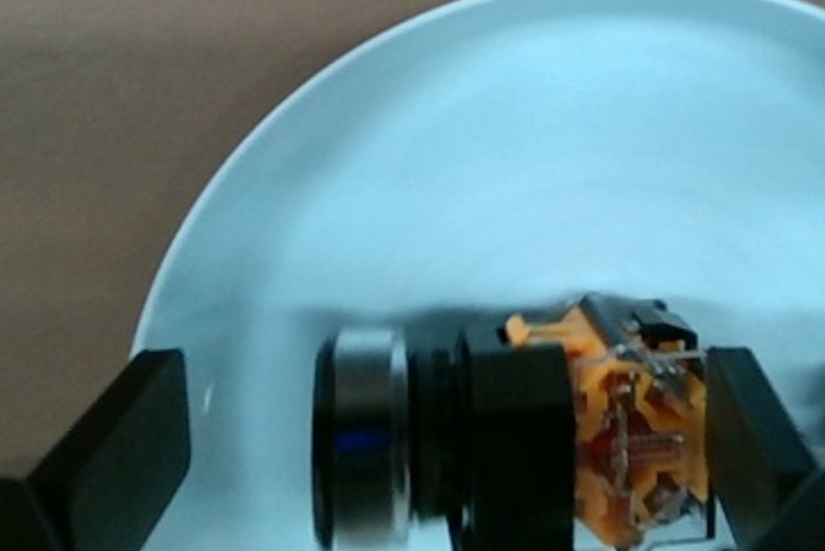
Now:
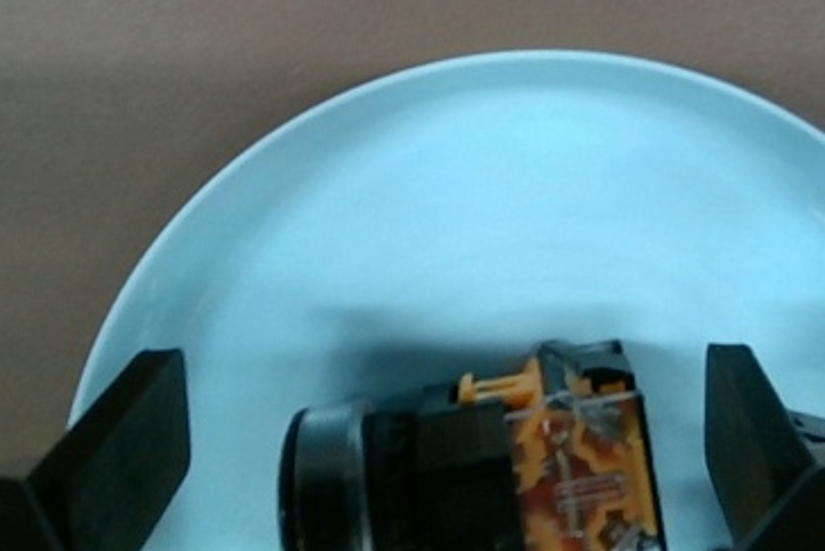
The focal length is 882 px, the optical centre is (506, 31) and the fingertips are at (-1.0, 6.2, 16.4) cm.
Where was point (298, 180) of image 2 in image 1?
[356, 119]
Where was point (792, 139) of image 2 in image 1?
out of view
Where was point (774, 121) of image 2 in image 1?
out of view
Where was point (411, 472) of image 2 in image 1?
[461, 411]
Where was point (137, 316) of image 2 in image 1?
[184, 277]
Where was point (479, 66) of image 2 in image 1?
out of view
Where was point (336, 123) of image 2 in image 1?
[402, 54]
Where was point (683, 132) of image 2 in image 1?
[774, 69]
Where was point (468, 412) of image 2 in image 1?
[523, 356]
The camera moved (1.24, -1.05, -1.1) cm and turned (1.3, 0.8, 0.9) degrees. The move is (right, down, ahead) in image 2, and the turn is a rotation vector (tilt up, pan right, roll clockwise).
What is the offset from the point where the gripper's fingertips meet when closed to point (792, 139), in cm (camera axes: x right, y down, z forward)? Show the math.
Match in image 1: out of view, so can't triangulate
Estimated depth ≈ 16.7 cm
Right of the camera = (x − centre x) × depth / focal length = (792 − 506) × 16.7 / 882 = 5.4 cm
Down from the camera = (y − centre y) × depth / focal length = (139 − 31) × 16.7 / 882 = 2.0 cm
Offset = (right, down, depth) − fingertips = (5.4, 2.0, 16.7) − (-1.0, 6.2, 16.4) = (6.4, -4.2, 0.3) cm
Between the fingers? no
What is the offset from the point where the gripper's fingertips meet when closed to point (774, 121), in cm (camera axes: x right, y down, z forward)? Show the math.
Match in image 1: out of view, so can't triangulate
Estimated depth ≈ 16.5 cm
Right of the camera = (x − centre x) × depth / focal length = (774 − 506) × 16.5 / 882 = 5.0 cm
Down from the camera = (y − centre y) × depth / focal length = (121 − 31) × 16.5 / 882 = 1.7 cm
Offset = (right, down, depth) − fingertips = (5.0, 1.7, 16.5) − (-1.0, 6.2, 16.4) = (6.0, -4.5, 0.1) cm
Between the fingers? no
